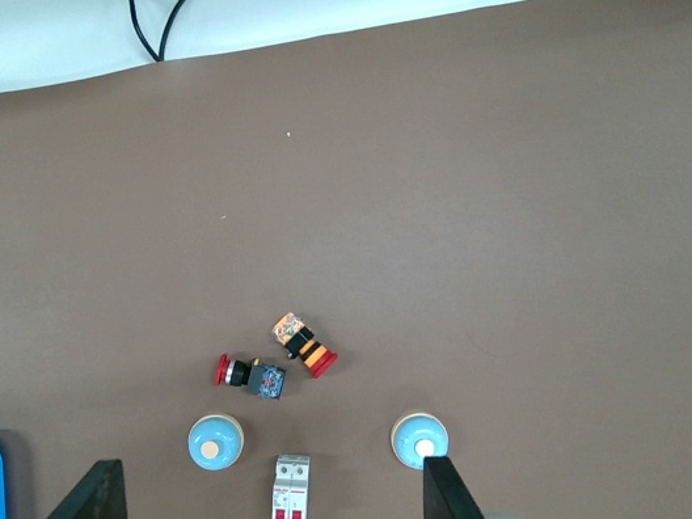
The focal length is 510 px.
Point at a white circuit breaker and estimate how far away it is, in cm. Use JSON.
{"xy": [294, 467], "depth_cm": 55.7}
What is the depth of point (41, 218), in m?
0.626
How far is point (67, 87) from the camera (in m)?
0.633
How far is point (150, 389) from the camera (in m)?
0.608
